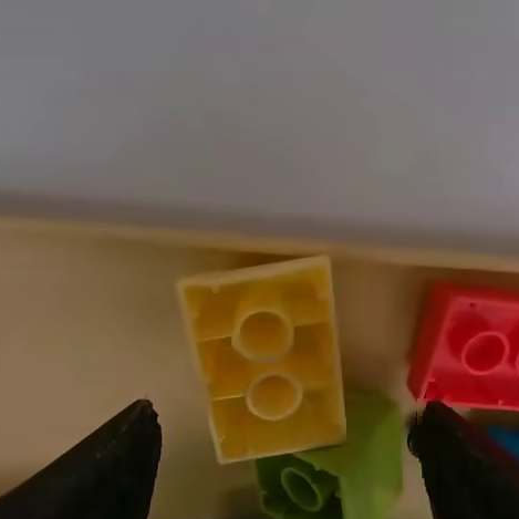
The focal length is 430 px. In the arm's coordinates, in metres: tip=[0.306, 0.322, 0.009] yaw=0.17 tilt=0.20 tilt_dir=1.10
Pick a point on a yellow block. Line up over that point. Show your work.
Yellow block: at (270, 360)
Going straight down, the gripper lands at: (283, 408)
Error right in the image: about -0.003 m
Error up in the image: about 0.014 m
Image right, in the arm's axes = (cos(yaw), sin(yaw)) = (cos(0.17), sin(0.17)) = (0.986, 0.169)
Image up, in the arm's axes = (-sin(yaw), cos(yaw)) = (-0.169, 0.986)
Move = error right * image right + error up * image up = -0.003 * (0.986, 0.169) + 0.014 * (-0.169, 0.986) = (-0.005, 0.013) m
New position = tip + move = (0.306, 0.322) + (-0.005, 0.013) = (0.301, 0.335) m
Distance to move = sqrt((-0.005)^2 + 0.013^2) = 0.014 m
Lined up before the move (within 0.02 m)? 0.014 < 0.02, so yes
